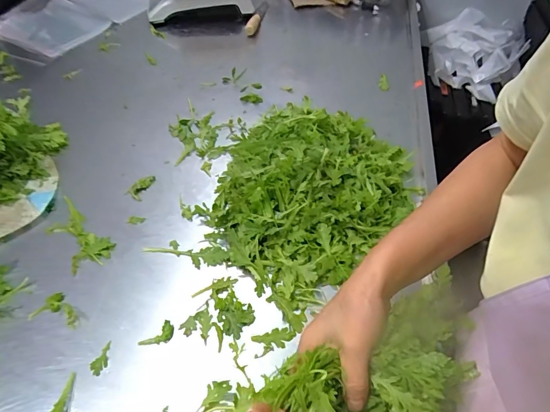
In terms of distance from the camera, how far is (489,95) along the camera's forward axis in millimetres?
1150

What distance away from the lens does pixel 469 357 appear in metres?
0.342

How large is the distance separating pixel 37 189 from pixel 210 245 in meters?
0.304

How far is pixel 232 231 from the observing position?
0.531 meters

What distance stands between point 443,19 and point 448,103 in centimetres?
45.4

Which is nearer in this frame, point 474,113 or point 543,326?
point 543,326

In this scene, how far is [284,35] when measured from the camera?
39.34 inches

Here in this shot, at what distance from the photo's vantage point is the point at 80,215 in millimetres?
564

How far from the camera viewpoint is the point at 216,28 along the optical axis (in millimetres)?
968

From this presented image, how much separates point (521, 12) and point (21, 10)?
1704 millimetres

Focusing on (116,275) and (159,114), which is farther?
(159,114)

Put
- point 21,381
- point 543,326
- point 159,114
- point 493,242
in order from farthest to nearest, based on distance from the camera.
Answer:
point 159,114 > point 21,381 > point 493,242 > point 543,326

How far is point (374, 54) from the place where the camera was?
1.081 m

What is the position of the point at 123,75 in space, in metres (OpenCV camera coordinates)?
(-0.320, -0.278, 0.804)

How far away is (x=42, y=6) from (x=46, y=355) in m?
0.925

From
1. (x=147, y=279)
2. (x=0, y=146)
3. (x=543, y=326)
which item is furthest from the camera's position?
(x=0, y=146)

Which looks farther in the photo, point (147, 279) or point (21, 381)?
point (147, 279)

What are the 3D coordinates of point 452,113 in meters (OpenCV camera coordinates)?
(0.527, -0.276, 1.109)

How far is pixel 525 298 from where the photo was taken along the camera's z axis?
20.9 cm

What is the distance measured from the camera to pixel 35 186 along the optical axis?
0.599 m

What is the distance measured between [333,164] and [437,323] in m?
0.275

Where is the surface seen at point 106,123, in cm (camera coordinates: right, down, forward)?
(-31.7, -15.4, 71.1)

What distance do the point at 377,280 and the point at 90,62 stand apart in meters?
0.808
